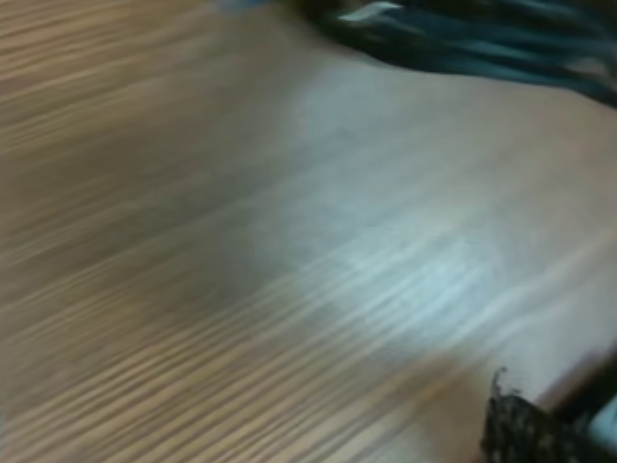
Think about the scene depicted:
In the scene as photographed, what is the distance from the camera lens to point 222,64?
0.26 m

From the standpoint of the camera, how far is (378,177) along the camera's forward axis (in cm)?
32.4

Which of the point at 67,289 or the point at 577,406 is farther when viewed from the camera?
the point at 577,406

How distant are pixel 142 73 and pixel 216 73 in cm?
3.4

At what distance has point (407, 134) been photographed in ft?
1.09

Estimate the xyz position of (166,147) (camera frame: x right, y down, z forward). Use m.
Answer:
(-0.060, -0.035, 0.248)

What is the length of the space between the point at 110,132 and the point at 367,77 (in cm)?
13.6

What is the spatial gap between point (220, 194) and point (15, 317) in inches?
3.91

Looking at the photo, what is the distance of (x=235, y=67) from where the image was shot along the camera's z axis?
0.26 metres

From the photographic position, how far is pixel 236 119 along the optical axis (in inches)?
10.46

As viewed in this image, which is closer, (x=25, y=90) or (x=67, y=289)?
(x=25, y=90)

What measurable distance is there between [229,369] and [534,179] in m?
0.24

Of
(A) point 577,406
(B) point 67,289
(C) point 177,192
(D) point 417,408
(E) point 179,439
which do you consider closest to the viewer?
(B) point 67,289

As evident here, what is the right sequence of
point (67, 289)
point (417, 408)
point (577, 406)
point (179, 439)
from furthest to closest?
point (577, 406) → point (417, 408) → point (179, 439) → point (67, 289)

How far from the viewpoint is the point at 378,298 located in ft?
1.13

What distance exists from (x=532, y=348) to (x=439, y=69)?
0.22m

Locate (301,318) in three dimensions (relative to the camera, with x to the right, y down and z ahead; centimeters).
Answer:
(-0.4, 4.4, 31.3)

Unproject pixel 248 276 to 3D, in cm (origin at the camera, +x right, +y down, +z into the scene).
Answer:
(-3.0, 2.1, 28.7)

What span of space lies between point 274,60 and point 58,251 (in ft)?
0.41

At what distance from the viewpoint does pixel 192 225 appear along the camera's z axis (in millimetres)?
264

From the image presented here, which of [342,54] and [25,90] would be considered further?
[342,54]

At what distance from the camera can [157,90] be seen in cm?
24.0

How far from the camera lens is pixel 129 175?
0.24 metres
